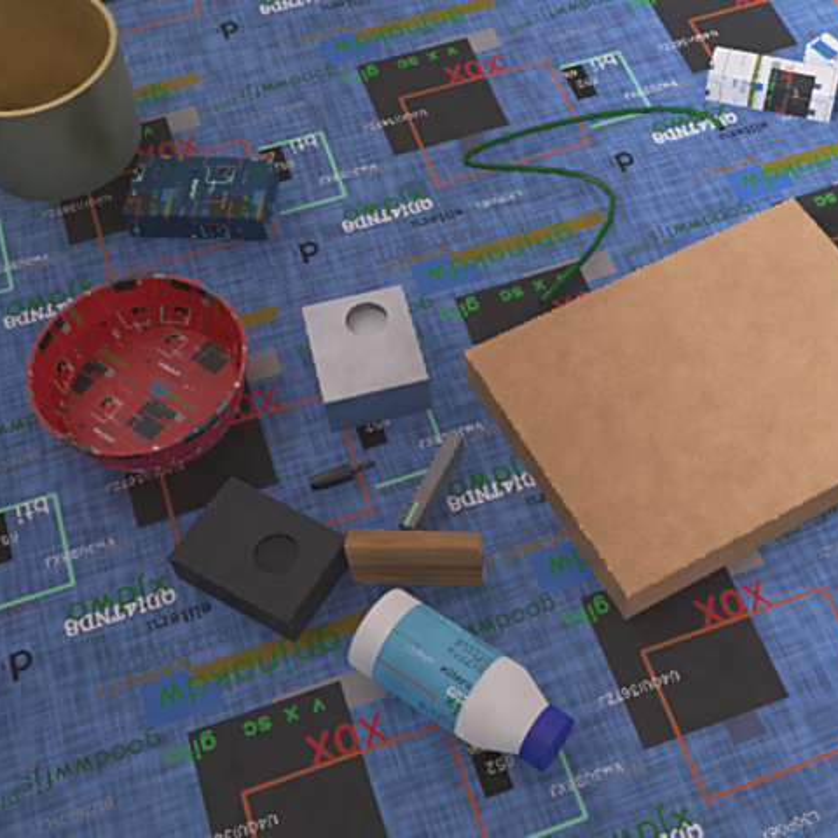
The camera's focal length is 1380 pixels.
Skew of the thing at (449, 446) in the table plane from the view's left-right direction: 65 deg
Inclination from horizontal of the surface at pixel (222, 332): 72 deg
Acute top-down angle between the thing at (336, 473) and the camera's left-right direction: 19 deg
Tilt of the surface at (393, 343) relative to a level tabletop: 0 deg
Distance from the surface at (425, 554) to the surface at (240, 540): 101 millimetres
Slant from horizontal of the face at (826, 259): 0 deg
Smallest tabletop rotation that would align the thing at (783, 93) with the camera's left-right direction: 18 deg
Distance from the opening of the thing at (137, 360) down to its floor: 35 millimetres
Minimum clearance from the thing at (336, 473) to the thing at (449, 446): 32 millimetres
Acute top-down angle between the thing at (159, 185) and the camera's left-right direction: 6 deg
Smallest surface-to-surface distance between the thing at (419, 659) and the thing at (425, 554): 16 millimetres
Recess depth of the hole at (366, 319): 7 millimetres
